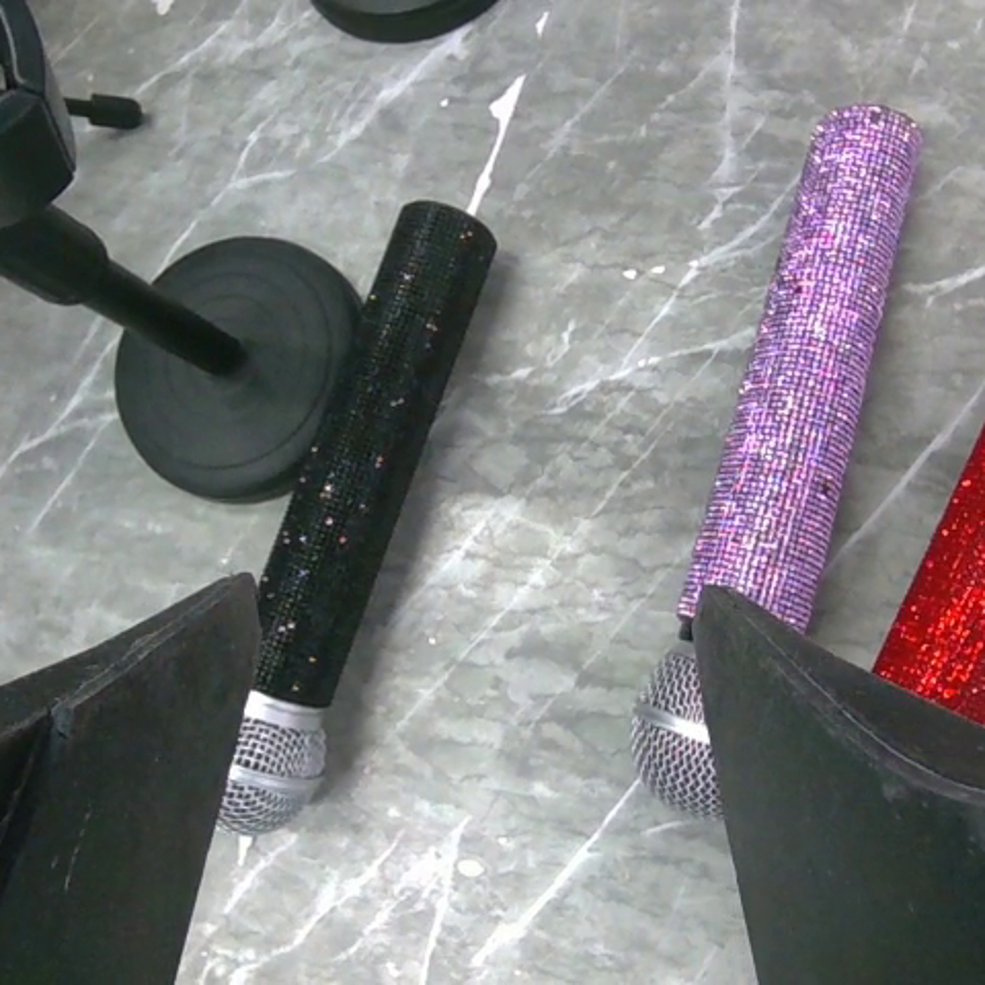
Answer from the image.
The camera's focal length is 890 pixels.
To be in line with the purple mic at pixel (809,370), the fingertips should slide 4 inches right.
The Euclidean distance from the gripper fingertips to the black mic at pixel (370,431) is 7 inches.
To be level with the purple mic at pixel (809,370), the gripper must still advance 5 inches.
